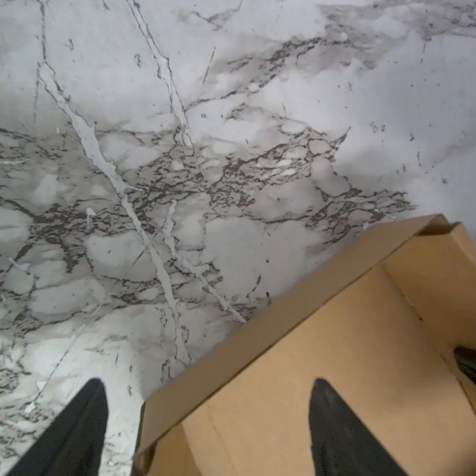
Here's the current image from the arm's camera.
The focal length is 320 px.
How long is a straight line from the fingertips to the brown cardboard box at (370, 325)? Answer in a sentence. The brown cardboard box at (370, 325) sits 4.8 inches from the gripper's fingertips.
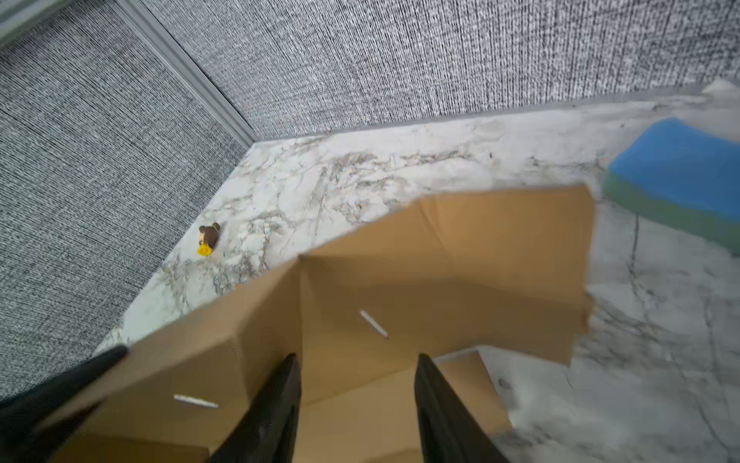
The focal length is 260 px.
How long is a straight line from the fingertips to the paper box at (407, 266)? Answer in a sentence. The paper box at (407, 266) sits 1.8 inches from the gripper's fingertips.
